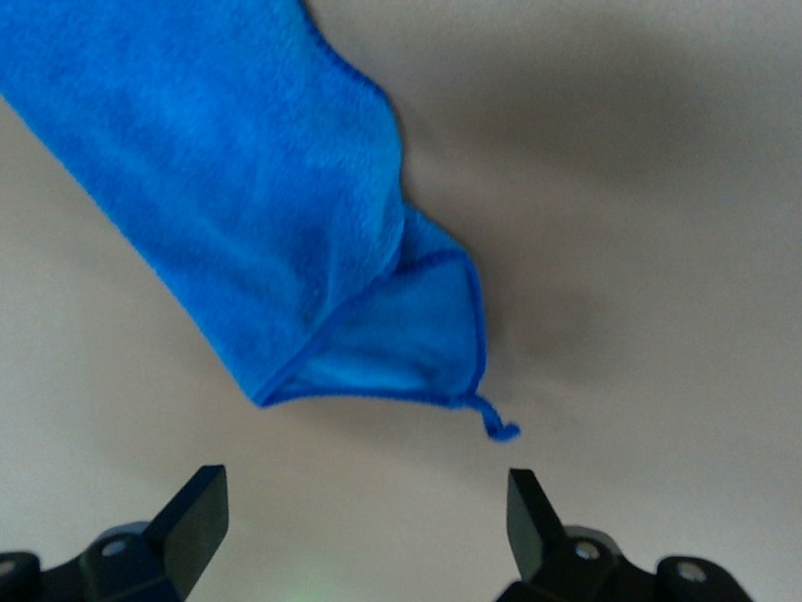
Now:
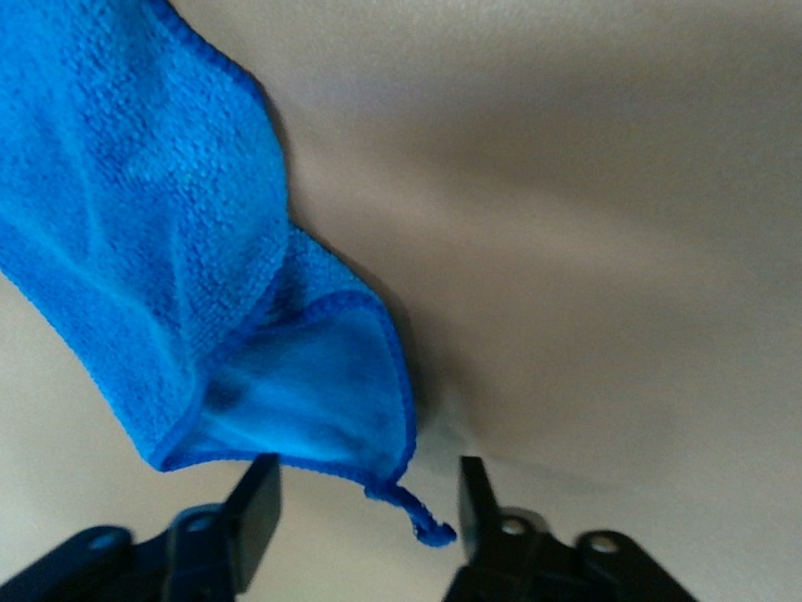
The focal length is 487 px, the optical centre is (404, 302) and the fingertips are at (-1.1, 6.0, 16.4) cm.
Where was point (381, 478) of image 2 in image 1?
[453, 396]
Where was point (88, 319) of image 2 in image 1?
[206, 280]
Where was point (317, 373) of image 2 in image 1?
[405, 316]
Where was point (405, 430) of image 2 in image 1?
[476, 358]
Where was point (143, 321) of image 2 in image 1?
[267, 279]
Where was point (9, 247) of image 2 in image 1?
[144, 222]
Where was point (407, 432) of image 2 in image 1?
[478, 359]
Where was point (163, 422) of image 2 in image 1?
[276, 362]
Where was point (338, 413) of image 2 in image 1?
[418, 348]
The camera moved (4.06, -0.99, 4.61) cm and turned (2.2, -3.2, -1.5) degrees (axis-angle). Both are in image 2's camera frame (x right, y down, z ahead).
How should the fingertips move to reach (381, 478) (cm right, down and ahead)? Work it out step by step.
Match in image 1: (453, 396)
Lens distortion: small
Corrected for the turn = (453, 396) rotated by (-2.2, 3.2, 1.5) degrees = (478, 418)
Disparity in x = 478 - 381 = 97 px
Pixels from centre = 478 - 404 = 74 px
Depth = (focal length * move right - pixels from centre * move ahead) / disparity = (487 * 4.06 - 74 * 4.61) / 97 = (1977.22 - 341.14) / 97 = 1636.08 / 97 = 16.9 cm
Right of the camera = (x - centre x) * depth / focal length = (381 - 404) * 16.9 / 487 = -0.8 cm
Down from the camera = (y - centre y) * depth / focal length = (478 - 302) * 16.9 / 487 = 6.1 cm
Offset = (right, down, depth) - fingertips = (-0.8, 6.1, 16.9) - (-1.1, 6.0, 16.4) = (0.3, 0.1, 0.5) cm
Between the fingers? yes
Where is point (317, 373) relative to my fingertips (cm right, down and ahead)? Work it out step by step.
Match in image 1: (405, 316)
Lens distortion: small
Corrected for the turn = (405, 316) rotated by (-2.2, 3.2, 1.5) degrees = (432, 335)
Disparity in x = 432 - 317 = 115 px
Pixels from centre = 432 - 404 = 28 px
Depth = (focal length * move right - pixels from centre * move ahead) / disparity = (487 * 4.06 - 28 * 4.61) / 115 = (1977.22 - 129.08) / 115 = 1848.14 / 115 = 16.1 cm
Right of the camera = (x - centre x) * depth / focal length = (317 - 404) * 16.1 / 487 = -2.9 cm
Down from the camera = (y - centre y) * depth / focal length = (373 - 302) * 16.1 / 487 = 2.3 cm
Offset = (right, down, depth) - fingertips = (-2.9, 2.3, 16.1) - (-1.1, 6.0, 16.4) = (-1.8, -3.7, -0.3) cm
Between the fingers? no
